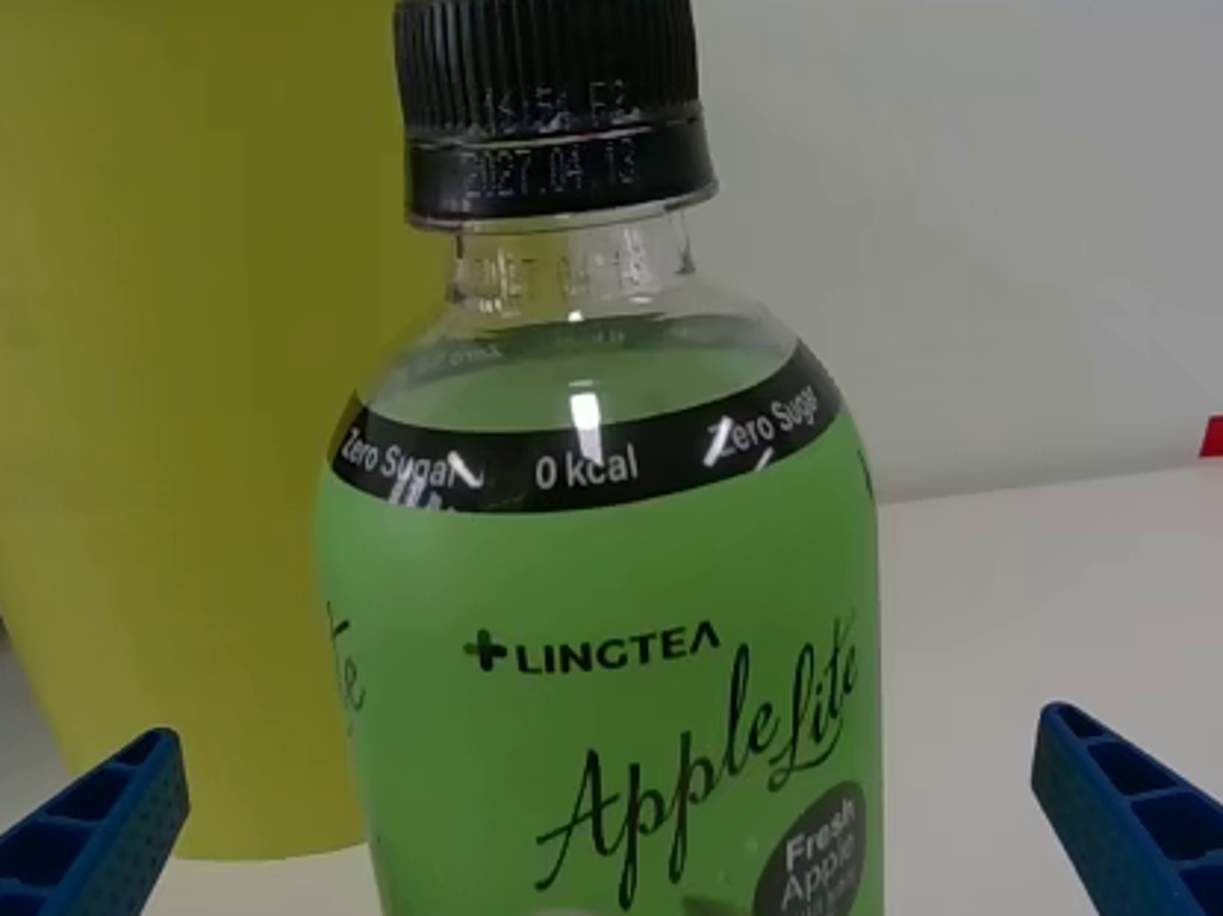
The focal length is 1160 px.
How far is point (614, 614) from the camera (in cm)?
10.3
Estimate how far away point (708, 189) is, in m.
0.116
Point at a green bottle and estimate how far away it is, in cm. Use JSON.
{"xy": [602, 605], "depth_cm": 10.3}
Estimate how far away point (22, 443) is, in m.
0.263
